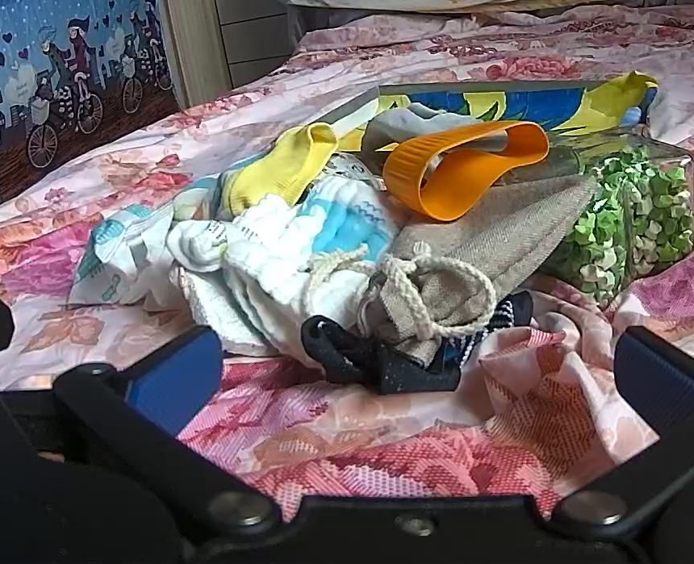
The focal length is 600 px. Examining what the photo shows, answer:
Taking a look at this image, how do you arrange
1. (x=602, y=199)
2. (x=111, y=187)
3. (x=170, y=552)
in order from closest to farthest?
1. (x=170, y=552)
2. (x=602, y=199)
3. (x=111, y=187)

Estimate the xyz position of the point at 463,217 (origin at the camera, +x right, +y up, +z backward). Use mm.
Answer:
(68, 38, -346)

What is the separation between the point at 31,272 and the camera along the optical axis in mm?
461

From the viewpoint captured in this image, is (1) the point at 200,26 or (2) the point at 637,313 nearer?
(2) the point at 637,313

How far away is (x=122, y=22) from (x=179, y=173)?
89.1 cm

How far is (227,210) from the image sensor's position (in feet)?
1.352

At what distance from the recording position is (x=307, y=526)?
0.059 m

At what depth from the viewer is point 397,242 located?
1.118 feet

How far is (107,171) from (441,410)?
543 millimetres

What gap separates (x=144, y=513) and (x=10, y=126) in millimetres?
1176

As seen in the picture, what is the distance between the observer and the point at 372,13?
123.9cm

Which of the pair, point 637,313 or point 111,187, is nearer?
point 637,313

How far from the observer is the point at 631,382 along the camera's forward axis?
0.117 meters

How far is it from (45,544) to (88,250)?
368 mm

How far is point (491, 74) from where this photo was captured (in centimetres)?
83.3

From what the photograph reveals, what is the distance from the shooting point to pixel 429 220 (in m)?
0.351

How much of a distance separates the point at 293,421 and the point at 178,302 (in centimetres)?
13.1

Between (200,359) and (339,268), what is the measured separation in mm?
205

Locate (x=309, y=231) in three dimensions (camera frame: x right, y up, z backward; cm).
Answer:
(-2.2, 2.9, -35.6)

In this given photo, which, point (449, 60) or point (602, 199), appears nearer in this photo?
point (602, 199)

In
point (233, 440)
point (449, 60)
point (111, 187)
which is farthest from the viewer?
point (449, 60)

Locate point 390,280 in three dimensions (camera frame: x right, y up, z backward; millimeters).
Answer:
(20, 1, -270)

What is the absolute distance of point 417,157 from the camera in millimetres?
337
